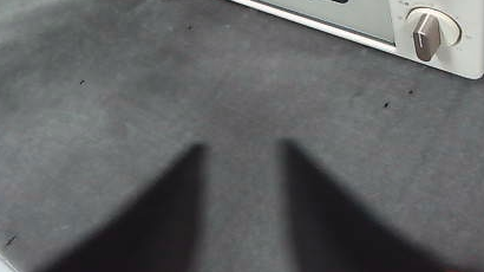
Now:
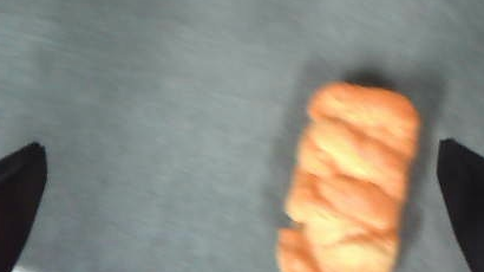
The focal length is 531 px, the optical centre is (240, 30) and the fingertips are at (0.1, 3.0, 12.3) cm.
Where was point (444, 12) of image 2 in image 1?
out of view
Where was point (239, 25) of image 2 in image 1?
[360, 192]
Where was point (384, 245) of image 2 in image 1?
out of view
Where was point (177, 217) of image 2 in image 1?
out of view
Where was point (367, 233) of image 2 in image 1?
out of view
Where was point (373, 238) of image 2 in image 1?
out of view
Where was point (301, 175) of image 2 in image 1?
out of view
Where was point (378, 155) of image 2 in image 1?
out of view
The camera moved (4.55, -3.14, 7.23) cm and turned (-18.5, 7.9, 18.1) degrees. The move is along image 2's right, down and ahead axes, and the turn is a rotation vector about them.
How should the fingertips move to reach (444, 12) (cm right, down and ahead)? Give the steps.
In image 1: out of view, so can't triangulate
Depth ≈ 29.9 cm
Right of the camera = (x - centre x) * depth / focal length = (444 - 240) * 29.9 / 531 = 11.5 cm
Down from the camera = (y - centre y) * depth / focal length = (12 - 30) * 29.9 / 531 = -1.0 cm
From the fingertips = (right, down, depth) - fingertips = (11.5, -1.0, 29.9) - (0.1, 3.0, 12.3) = (11.4, -4.0, 17.6) cm
Between the fingers? no
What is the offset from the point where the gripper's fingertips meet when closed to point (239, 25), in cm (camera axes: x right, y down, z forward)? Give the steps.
In image 1: (360, 192)
Lens distortion: small
Without the rotation = (360, 192) rotated by (18.5, -7.9, -18.1) degrees = (298, -15)
Shift in x = 298 - 239 = 59 px
Pixels from centre = 298 - 240 = 58 px
Depth = (focal length * move right - pixels from centre * move ahead) / shift = (531 * 4.55 - 58 * 7.23) / 59 = (2416.05 - 419.34) / 59 = 1996.71 / 59 = 33.8 cm
Right of the camera = (x - centre x) * depth / focal length = (239 - 240) * 33.8 / 531 = -0.1 cm
Down from the camera = (y - centre y) * depth / focal length = (25 - 30) * 33.8 / 531 = -0.3 cm
From the fingertips = (right, down, depth) - fingertips = (-0.1, -0.3, 33.8) - (0.1, 3.0, 12.3) = (-0.2, -3.3, 21.5) cm
Between the fingers? no
